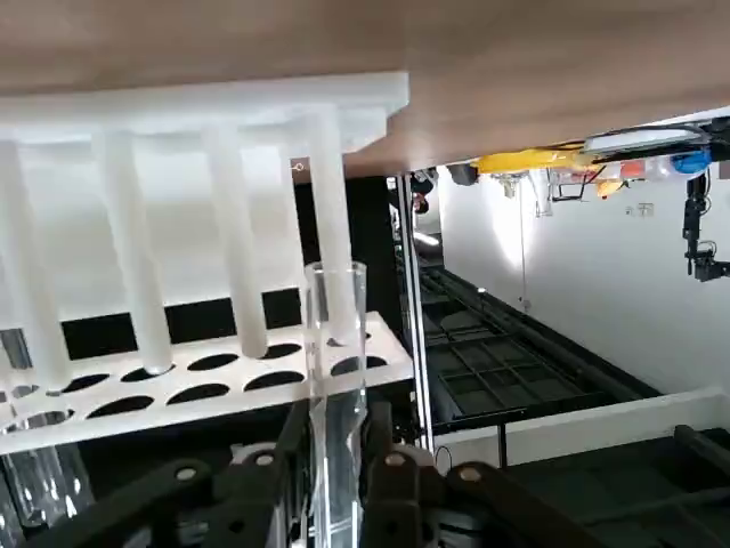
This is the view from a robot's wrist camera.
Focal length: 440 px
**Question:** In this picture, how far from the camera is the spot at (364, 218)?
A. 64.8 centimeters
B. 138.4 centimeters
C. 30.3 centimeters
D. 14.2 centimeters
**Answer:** B

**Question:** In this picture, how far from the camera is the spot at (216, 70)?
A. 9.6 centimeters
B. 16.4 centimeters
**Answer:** A

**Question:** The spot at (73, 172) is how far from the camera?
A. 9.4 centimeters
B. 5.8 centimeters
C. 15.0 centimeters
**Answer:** C

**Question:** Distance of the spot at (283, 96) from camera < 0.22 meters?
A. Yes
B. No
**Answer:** A

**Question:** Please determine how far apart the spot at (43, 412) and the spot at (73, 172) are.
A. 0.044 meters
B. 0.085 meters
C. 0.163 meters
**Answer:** B

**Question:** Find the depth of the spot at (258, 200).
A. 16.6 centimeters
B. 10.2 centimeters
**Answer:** A

